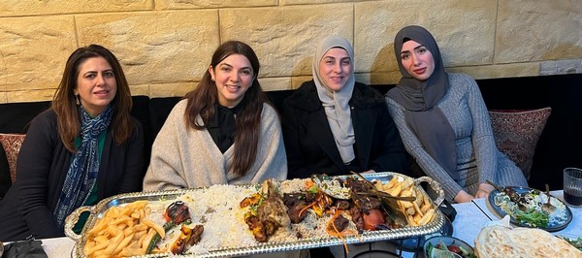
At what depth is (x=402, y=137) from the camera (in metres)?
2.77

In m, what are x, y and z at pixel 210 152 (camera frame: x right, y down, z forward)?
(-0.41, 0.12, 2.21)

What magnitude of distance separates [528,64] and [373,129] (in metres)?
1.50

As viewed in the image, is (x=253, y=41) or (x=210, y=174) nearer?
(x=210, y=174)

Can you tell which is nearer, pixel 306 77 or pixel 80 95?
pixel 80 95

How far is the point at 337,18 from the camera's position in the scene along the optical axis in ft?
9.75

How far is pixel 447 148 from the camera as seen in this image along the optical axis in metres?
2.73

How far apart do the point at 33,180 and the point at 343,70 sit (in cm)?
173

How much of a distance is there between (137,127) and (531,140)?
2.56m

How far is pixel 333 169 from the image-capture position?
2658 mm

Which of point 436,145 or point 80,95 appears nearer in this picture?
point 80,95

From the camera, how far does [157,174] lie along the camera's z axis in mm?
2229

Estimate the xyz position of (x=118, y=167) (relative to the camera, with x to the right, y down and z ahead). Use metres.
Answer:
(-0.90, 0.20, 2.29)

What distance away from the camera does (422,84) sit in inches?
110

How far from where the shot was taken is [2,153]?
2.59 metres

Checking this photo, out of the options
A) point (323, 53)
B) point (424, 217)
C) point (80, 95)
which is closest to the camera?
point (424, 217)

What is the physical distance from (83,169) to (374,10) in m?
2.08

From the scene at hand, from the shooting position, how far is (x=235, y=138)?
2.27m

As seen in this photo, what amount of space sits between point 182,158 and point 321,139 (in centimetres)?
85

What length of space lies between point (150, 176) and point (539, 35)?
2899 millimetres

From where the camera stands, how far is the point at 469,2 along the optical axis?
309 centimetres

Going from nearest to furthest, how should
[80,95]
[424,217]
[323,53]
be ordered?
[424,217] → [80,95] → [323,53]

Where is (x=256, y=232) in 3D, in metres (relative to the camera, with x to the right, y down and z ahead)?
(-0.11, 0.33, 1.40)
